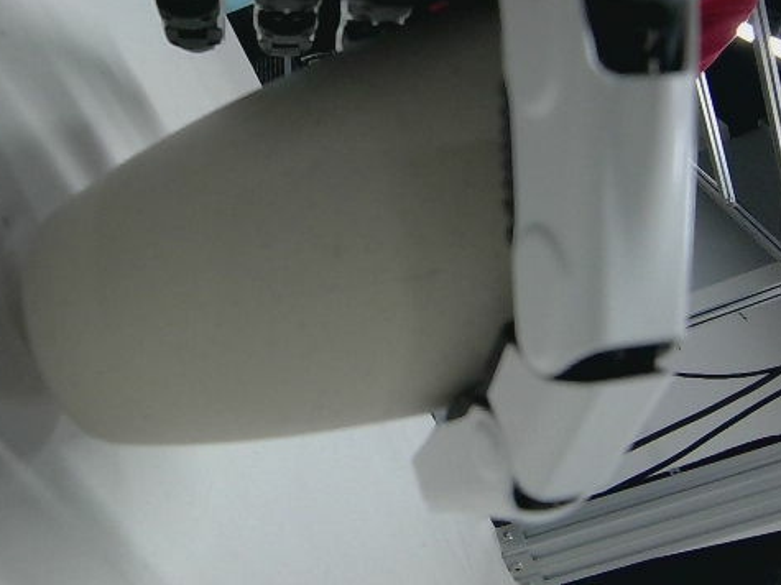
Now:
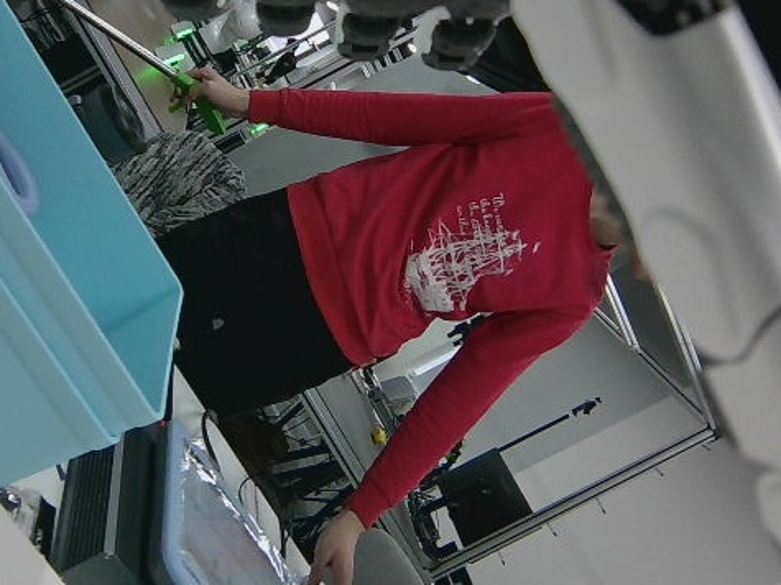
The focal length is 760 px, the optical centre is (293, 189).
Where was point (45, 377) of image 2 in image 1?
out of view
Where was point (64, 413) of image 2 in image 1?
out of view
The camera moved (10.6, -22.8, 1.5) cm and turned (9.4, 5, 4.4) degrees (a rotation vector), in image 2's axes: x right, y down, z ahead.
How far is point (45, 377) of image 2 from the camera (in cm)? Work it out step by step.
Match in image 1: out of view, so can't triangulate
Depth by eye ≈ 48.7 cm
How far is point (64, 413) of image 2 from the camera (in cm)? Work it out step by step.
Match in image 1: out of view, so can't triangulate
Depth by eye ≈ 49.3 cm
